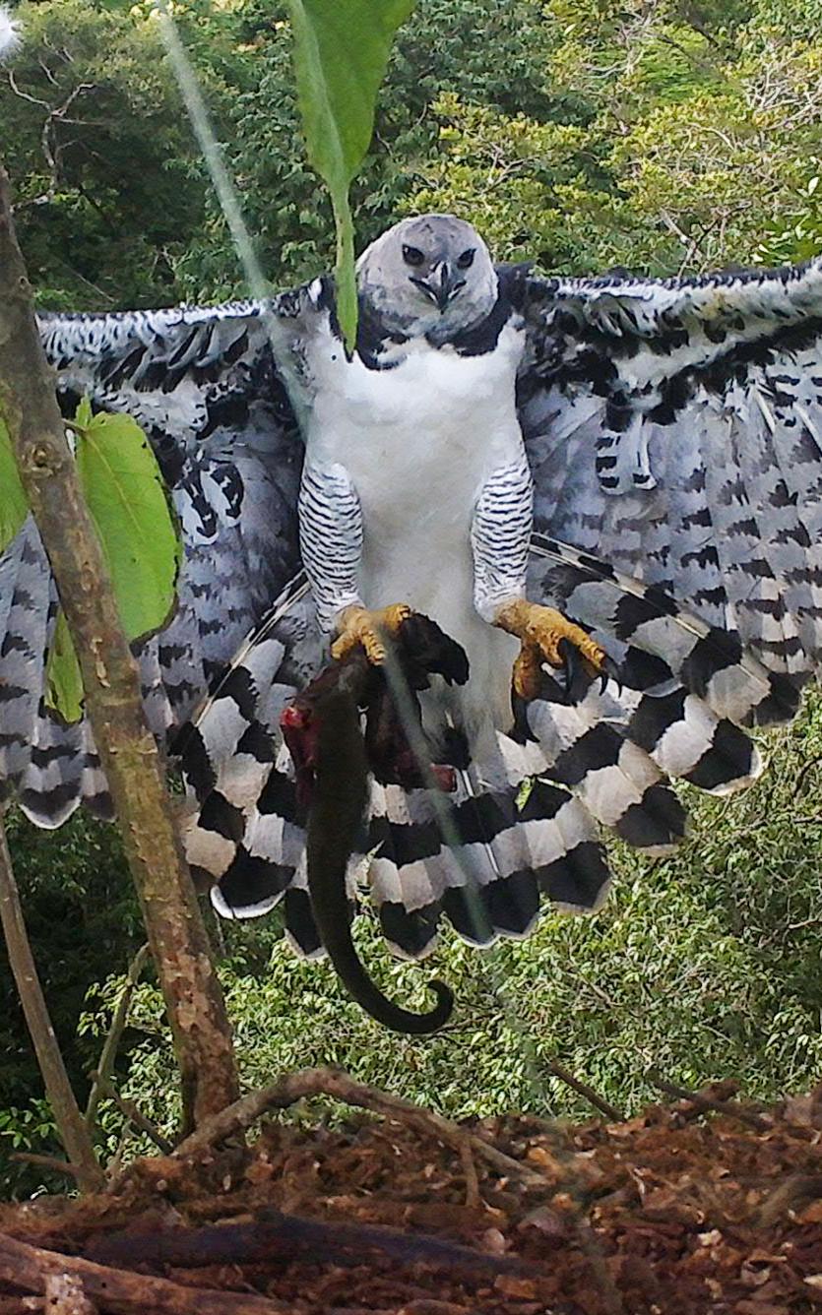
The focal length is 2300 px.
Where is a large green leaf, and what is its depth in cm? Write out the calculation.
Position in the image: (120, 539)
Opposite edges: (75, 719), (133, 421)
Apparent size = sqrt((133 - 75)^2 + (719 - 421)^2) = 304 px
Real size: about 20.0 cm
Depth = focal length * real size / apparent size = 2300 * 20.0 / 304 = 151.3 cm
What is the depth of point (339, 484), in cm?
227.2
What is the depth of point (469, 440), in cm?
227.4
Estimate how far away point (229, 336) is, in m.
2.200
